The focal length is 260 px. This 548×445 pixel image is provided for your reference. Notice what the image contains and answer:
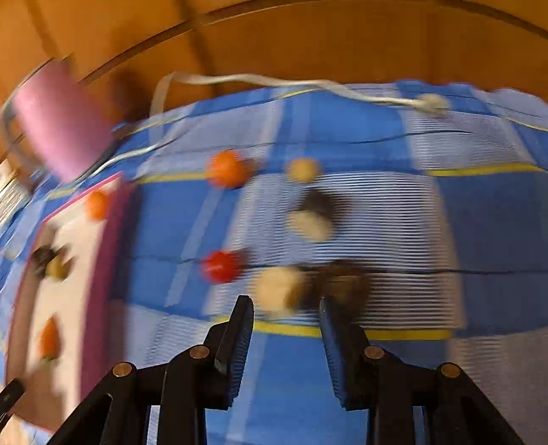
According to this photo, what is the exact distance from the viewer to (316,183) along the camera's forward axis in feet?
0.794

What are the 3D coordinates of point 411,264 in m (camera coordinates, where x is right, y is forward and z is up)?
(0.099, 0.168, -0.030)

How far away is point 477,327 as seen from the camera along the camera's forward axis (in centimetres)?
12.3

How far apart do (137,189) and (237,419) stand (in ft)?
0.937

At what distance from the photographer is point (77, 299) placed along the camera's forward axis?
20.9 cm

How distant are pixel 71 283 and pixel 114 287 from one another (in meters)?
0.079

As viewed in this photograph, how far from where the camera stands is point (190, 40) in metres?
0.356

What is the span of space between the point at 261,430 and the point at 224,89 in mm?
484

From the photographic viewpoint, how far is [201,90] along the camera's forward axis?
1.418 ft

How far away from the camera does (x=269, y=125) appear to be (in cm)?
32.0

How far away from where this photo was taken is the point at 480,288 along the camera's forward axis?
13.9 centimetres

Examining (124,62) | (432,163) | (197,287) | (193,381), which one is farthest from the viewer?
(124,62)

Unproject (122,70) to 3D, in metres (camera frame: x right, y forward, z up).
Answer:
(-0.315, 0.401, 0.314)

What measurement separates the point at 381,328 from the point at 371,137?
202mm

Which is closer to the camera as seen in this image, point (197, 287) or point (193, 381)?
point (193, 381)

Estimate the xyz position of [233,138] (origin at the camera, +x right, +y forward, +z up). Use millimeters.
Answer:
(-52, 319, 107)

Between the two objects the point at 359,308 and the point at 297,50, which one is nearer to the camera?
the point at 359,308

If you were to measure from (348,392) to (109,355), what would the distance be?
206mm

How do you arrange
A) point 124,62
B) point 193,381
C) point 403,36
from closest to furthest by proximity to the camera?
1. point 193,381
2. point 403,36
3. point 124,62

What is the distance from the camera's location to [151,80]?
420mm

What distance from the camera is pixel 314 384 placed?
0.134 meters

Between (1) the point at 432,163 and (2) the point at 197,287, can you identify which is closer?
(2) the point at 197,287

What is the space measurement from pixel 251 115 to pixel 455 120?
0.281 metres
